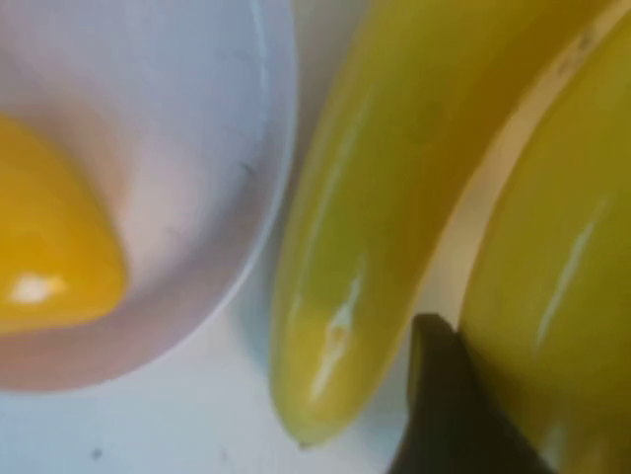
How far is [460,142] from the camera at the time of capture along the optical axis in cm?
12.7

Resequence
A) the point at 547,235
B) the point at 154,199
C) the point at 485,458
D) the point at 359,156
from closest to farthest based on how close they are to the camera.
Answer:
the point at 485,458 → the point at 547,235 → the point at 359,156 → the point at 154,199

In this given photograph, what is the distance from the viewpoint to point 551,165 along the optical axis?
3.59 inches

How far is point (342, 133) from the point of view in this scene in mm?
130

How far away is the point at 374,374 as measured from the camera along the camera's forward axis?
5.97 inches

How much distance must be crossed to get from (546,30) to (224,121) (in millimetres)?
86

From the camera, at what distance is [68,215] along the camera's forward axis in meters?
0.145

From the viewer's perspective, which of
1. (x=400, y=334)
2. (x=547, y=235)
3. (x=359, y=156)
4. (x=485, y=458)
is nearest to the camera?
(x=485, y=458)

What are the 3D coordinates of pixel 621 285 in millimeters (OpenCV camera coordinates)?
(43, 5, 85)

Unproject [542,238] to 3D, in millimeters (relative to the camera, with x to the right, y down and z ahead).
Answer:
(34, -2, 90)

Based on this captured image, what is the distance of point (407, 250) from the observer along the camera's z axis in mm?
137

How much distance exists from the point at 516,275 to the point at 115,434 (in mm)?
164

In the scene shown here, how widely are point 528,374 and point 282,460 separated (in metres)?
0.126

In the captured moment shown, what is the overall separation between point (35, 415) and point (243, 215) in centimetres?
11.1

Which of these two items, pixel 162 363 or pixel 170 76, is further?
pixel 162 363

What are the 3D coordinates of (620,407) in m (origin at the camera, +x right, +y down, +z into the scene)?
(0.045, 0.023, 0.089)

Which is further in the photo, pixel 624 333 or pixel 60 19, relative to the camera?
pixel 60 19

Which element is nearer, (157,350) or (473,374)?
(473,374)

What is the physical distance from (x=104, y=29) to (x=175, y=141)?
0.115 ft

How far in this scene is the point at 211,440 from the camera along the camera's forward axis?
8.00 inches

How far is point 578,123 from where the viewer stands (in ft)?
0.290

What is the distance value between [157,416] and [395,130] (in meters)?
0.134

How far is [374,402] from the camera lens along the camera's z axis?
0.615 feet
